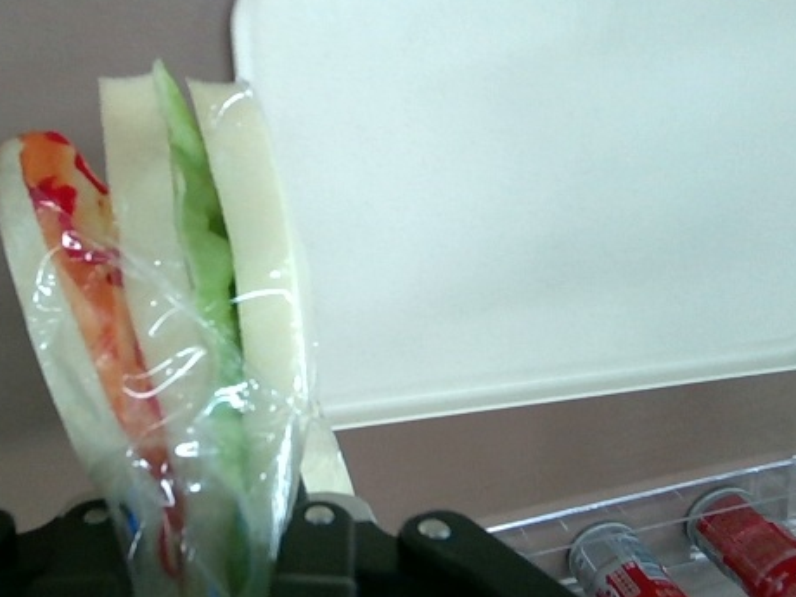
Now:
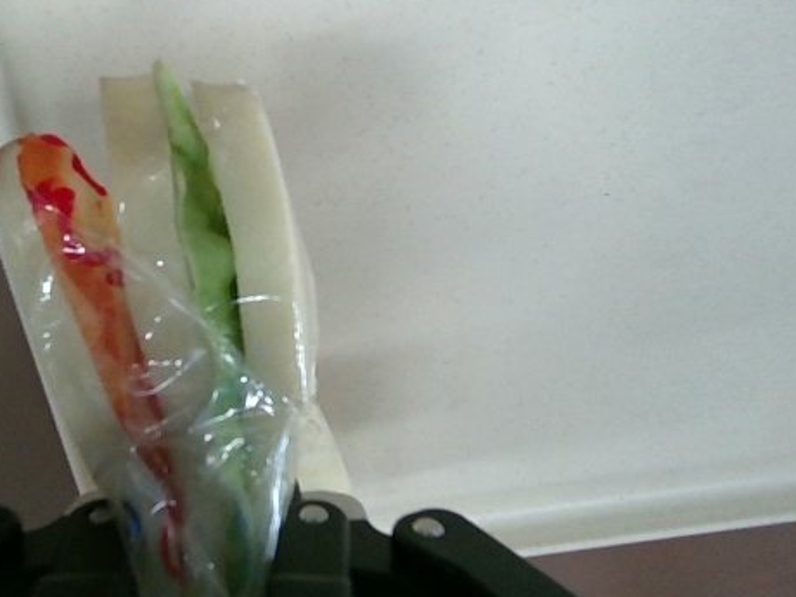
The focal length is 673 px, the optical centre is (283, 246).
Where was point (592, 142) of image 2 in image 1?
[525, 183]
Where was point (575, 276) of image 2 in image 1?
[517, 250]
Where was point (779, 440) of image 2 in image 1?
[623, 349]
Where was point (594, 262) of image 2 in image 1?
[526, 243]
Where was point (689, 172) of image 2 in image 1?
[570, 199]
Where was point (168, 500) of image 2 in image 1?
moved
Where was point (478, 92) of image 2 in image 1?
[473, 157]
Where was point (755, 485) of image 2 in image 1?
[613, 375]
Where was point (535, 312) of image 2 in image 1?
[498, 269]
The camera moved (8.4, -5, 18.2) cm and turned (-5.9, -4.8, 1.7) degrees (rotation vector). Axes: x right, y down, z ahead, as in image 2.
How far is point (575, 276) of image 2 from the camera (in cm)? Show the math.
In image 1: (517, 250)
Lens distortion: small
Corrected for the turn = (517, 250) rotated by (5.9, 4.8, -1.7) degrees = (583, 171)
Shift in y = 171 - 276 = -105 px
Pixels from centre = 171 - 246 = -75 px
Depth = (focal length × move down - pixels from centre × move ahead) / shift = (673 × (-5) - (-75) × 18.2) / (-105) = (-3365 - (-1365)) / (-105) = -2000 / (-105) = 19.0 cm
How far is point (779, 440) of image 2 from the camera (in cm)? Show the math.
In image 1: (623, 349)
Lens distortion: small
Corrected for the turn = (623, 349) rotated by (5.9, 4.8, -1.7) degrees = (695, 271)
Shift in y = 271 - 440 = -169 px
Pixels from centre = 271 - 246 = 25 px
Depth = (focal length × move down - pixels from centre × move ahead) / shift = (673 × (-5) - 25 × 18.2) / (-169) = (-3365 - 455) / (-169) = -3820 / (-169) = 22.6 cm
